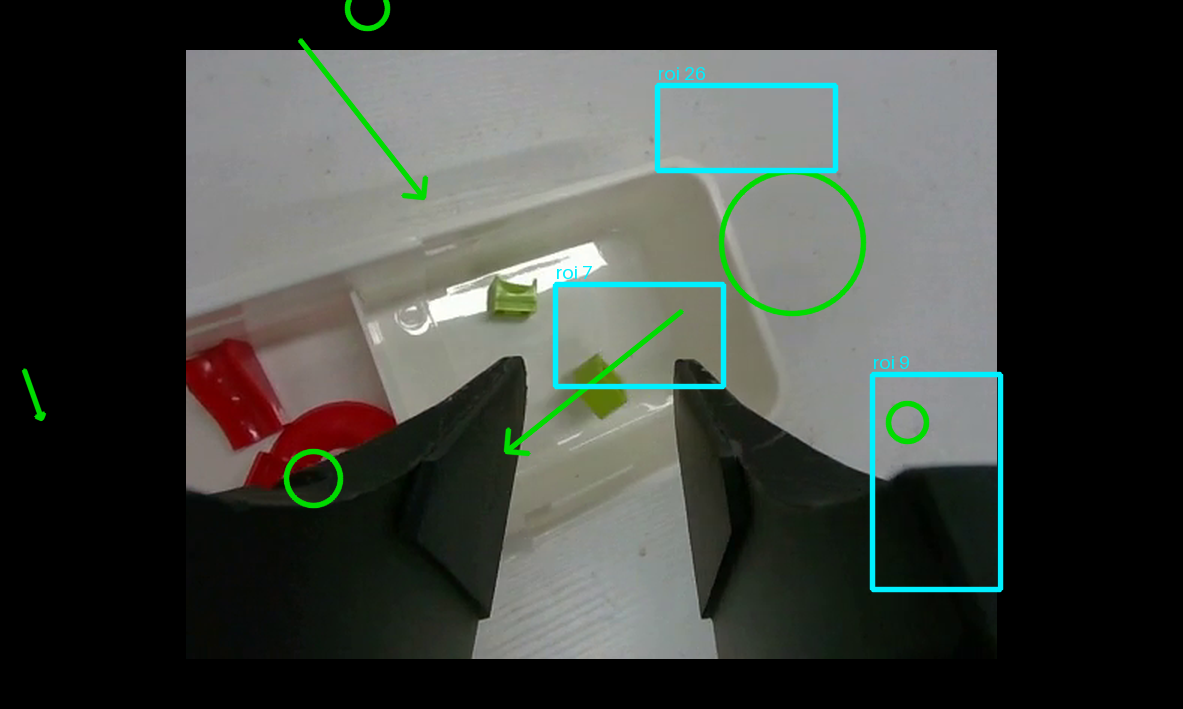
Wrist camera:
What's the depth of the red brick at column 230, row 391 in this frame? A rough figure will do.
Approximately 7 in.
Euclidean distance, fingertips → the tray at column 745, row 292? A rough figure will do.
Approximately 3 in.
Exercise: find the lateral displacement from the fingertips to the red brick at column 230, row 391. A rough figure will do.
Left by 5 in.
